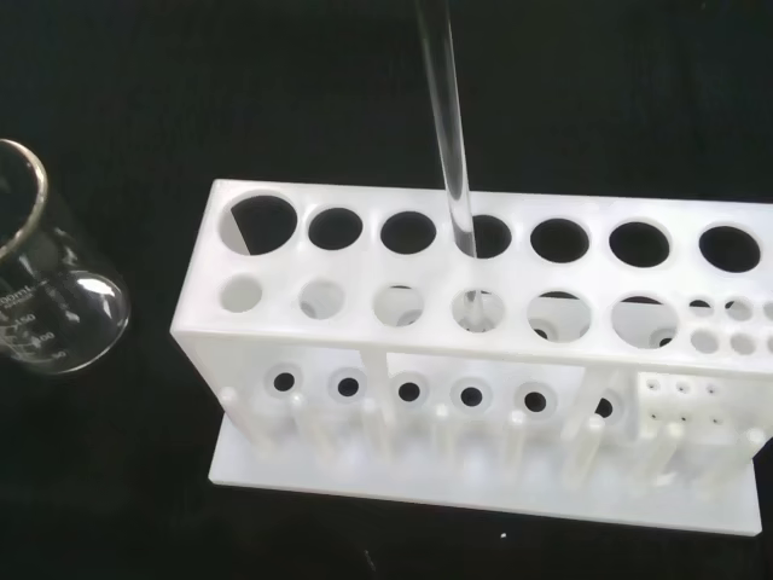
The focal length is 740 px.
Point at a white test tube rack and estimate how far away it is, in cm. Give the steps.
Location: (344, 405)
Edges: (466, 507), (480, 192)
Span in the image = sqrt((480 - 466)^2 + (507 - 192)^2) = 315 px
Physical span: about 13.2 cm
Depth = focal length * physical span / span in the image = 740 * 13.2 / 315 = 31.0 cm
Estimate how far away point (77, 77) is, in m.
0.461
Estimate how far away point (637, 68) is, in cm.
43.5
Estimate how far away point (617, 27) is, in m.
0.453
